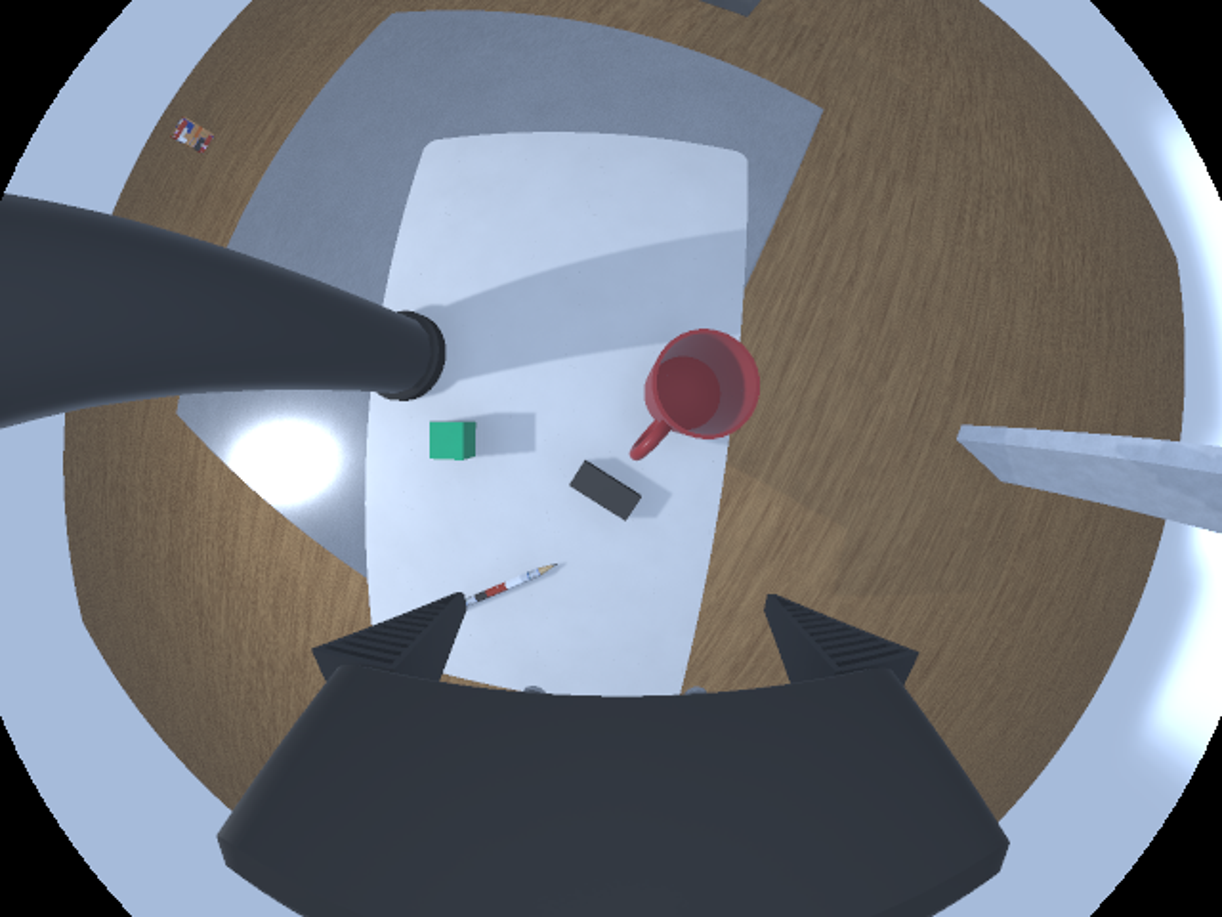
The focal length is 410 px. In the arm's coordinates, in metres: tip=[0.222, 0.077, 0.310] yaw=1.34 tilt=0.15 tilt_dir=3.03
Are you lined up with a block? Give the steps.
Block: at (606, 490)
Going straight down, the gripper lands at: (621, 491)
Gap right in the image ≈ -0.014 m
Gap up in the image ≈ 0.001 m
Image right, in the arm's axes = (cos(yaw), sin(yaw)) = (cos(1.34), sin(1.34)) = (0.229, 0.973)
Image up, in the arm's axes = (-sin(yaw), cos(yaw)) = (-0.973, 0.229)
Move = gap right · image right + gap up · image up = -0.014 · (0.229, 0.973) + 0.001 · (-0.973, 0.229) = (-0.004, -0.013) m
New position = tip + move = (0.222, 0.077) + (-0.004, -0.013) = (0.218, 0.064) m
Length of the move = √((-0.004)² + (-0.013)²) = 0.014 m
Lined up (within 0.02 m)? 0.014 < 0.02, so yes
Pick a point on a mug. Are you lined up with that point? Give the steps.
Mug: at (699, 388)
Going straight down, the gripper lands at: (621, 491)
Gap right in the image ≈ 0.071 m
Gap up in the image ≈ 0.093 m
Image right, in the arm's axes = (cos(yaw), sin(yaw)) = (cos(1.34), sin(1.34)) = (0.229, 0.973)
Image up, in the arm's axes = (-sin(yaw), cos(yaw)) = (-0.973, 0.229)
Move = gap right · image right + gap up · image up = 0.071 · (0.229, 0.973) + 0.093 · (-0.973, 0.229) = (-0.074, 0.090) m
New position = tip + move = (0.222, 0.077) + (-0.074, 0.090) = (0.148, 0.167) m
Length of the move = √((-0.074)² + 0.090²) = 0.117 m
Lined up (within 0.02 m)? 0.117 ≥ 0.02, so no
